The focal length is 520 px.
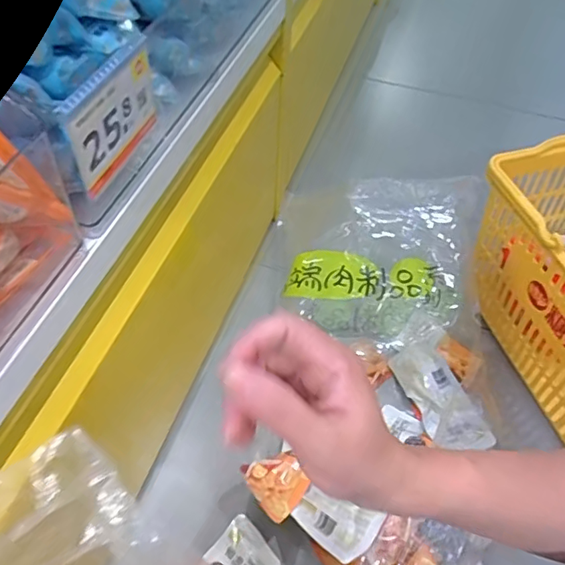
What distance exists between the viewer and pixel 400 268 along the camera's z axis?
2.206ft

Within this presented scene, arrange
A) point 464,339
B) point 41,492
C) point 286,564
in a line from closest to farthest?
point 41,492 < point 286,564 < point 464,339

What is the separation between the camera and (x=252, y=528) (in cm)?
58.6

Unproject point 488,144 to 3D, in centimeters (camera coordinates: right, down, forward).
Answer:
(50.1, -33.5, 126.7)

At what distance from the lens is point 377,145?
1.41 m

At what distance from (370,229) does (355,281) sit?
92 millimetres

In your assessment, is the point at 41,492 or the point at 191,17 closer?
the point at 41,492

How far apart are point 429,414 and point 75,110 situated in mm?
548

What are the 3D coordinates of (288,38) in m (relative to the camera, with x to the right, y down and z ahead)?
(0.008, -0.308, 0.656)

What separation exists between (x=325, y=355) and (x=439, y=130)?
115.1 centimetres

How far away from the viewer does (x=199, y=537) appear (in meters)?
0.59

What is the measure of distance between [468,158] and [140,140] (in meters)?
1.14

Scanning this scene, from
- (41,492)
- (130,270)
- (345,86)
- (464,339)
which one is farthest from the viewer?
(345,86)

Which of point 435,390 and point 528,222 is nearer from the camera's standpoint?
point 528,222

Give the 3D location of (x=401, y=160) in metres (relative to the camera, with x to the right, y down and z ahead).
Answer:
(0.325, -0.334, 1.423)

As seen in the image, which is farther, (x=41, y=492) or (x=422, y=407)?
(x=422, y=407)

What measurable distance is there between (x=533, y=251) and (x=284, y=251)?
0.36 m

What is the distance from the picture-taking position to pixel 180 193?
490mm

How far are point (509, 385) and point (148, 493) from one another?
0.50 meters

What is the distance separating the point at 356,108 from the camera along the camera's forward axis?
131.9cm

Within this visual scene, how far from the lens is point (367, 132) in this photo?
1.38 m

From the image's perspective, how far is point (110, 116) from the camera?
0.33 meters

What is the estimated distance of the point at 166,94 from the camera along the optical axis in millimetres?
442
